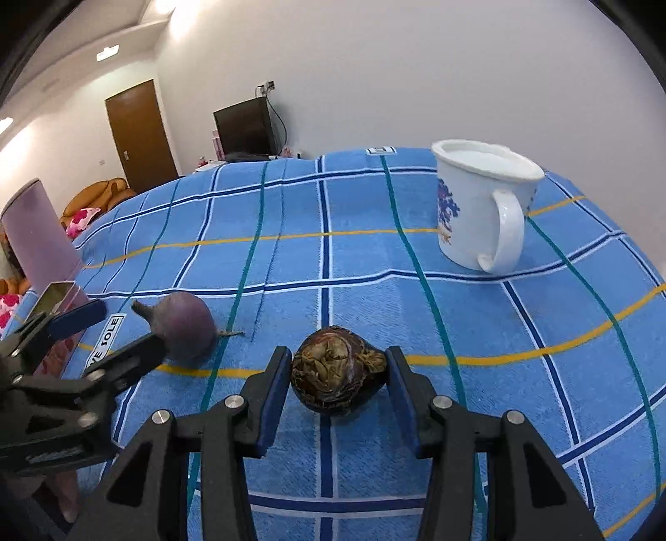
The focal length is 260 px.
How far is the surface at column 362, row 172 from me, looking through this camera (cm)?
27.4 centimetres

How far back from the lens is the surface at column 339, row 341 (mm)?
112 millimetres

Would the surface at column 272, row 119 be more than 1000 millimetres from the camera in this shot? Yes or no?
yes

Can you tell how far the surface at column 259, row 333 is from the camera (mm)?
174 millimetres

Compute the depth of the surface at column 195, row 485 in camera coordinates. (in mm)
94 millimetres

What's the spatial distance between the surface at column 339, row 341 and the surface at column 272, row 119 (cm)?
186.5 centimetres

